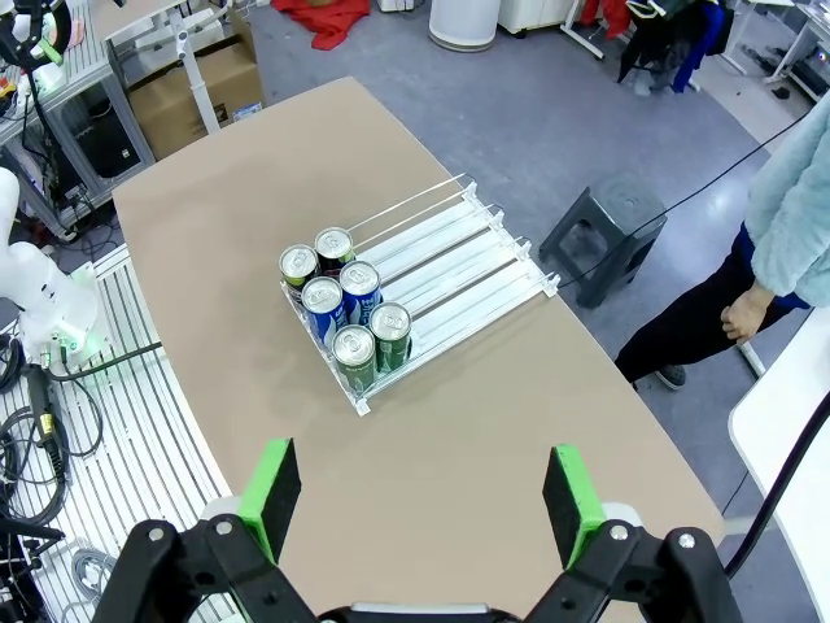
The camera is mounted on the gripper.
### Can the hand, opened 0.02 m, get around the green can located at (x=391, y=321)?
nope

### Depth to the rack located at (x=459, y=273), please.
0.754 m

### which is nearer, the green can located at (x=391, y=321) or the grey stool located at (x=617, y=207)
the green can

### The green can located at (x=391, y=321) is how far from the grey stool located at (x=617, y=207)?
1.211 m

